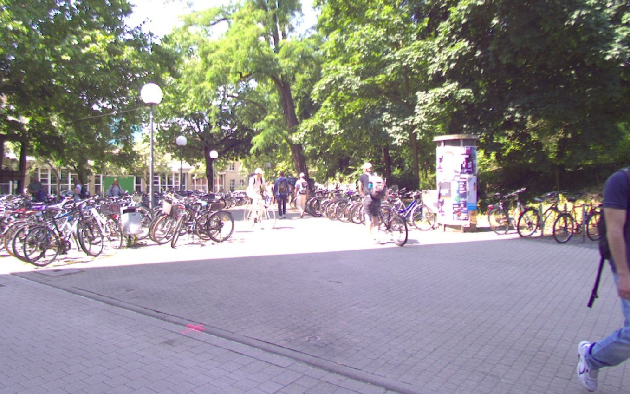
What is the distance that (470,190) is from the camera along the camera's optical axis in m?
12.5

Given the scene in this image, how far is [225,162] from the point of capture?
50.1 m

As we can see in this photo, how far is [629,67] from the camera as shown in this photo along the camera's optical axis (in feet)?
46.6

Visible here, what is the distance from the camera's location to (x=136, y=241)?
1023cm

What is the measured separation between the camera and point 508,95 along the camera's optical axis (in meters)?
14.5

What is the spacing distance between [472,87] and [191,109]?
26226 mm

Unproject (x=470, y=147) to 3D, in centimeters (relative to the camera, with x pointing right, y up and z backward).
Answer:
(399, 125, -1246)

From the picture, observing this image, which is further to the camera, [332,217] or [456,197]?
[332,217]

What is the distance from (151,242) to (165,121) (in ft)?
103

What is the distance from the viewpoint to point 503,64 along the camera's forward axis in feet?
46.5

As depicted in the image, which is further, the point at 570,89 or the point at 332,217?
the point at 332,217

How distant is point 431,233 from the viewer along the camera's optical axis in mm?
12023

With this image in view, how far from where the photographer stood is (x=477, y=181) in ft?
41.5

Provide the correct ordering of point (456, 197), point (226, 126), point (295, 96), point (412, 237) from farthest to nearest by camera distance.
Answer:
point (226, 126) → point (295, 96) → point (456, 197) → point (412, 237)

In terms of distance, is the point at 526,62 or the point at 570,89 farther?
the point at 526,62

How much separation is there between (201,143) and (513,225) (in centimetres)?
3395

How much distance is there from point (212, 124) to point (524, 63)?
29235 mm

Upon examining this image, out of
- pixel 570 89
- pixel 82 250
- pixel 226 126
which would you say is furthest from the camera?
pixel 226 126

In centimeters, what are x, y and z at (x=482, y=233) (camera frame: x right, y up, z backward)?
(410, -85, -1199)

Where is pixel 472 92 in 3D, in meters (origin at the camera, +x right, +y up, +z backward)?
(4.73, 3.08, -14.44)

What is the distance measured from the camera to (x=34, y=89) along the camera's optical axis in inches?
846

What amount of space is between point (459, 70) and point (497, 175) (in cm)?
661

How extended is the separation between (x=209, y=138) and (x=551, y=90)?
29.1 m
